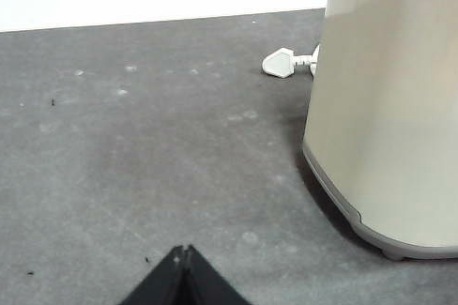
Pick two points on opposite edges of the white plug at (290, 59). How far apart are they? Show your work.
Actual size ≈ 2.8 cm
Edges: (290, 50), (292, 73)
Apparent size = √((292 - 290)² + (73 - 50)²) = 23 px
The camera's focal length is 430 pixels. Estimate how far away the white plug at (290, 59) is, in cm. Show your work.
Depth = focal length × actual size / apparent size = 430 × 2.8 / 23 = 52.3 cm
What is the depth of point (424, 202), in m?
0.233
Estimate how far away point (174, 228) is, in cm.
30.1
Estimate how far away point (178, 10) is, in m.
0.711
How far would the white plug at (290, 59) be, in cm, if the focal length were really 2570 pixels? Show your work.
Depth = focal length × actual size / apparent size = 2570 × 2.8 / 23 = 312.9 cm
